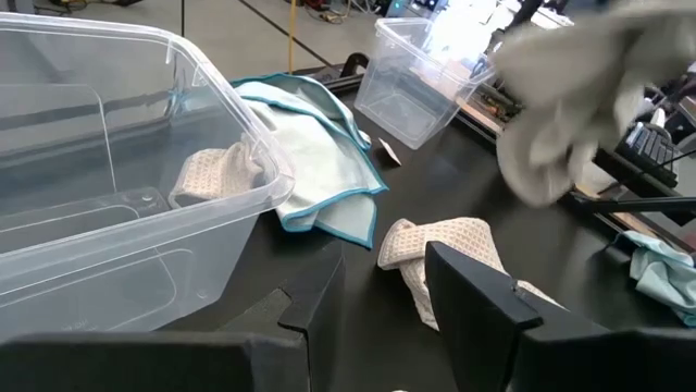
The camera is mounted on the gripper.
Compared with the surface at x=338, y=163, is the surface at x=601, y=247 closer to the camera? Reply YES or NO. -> NO
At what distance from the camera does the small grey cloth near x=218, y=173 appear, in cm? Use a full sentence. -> Along the camera's viewing axis, the small grey cloth near x=218, y=173 is 27.7 centimetres out.
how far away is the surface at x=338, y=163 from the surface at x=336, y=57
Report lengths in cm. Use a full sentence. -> The surface at x=336, y=57 and the surface at x=338, y=163 are 322.6 centimetres apart.
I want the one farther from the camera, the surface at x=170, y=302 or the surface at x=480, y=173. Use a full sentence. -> Of the pair the surface at x=170, y=302 and the surface at x=480, y=173, the one farther out is the surface at x=480, y=173.
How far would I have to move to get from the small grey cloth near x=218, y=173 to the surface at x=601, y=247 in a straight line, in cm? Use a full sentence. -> The segment joining the small grey cloth near x=218, y=173 and the surface at x=601, y=247 has a length of 66.9 centimetres.
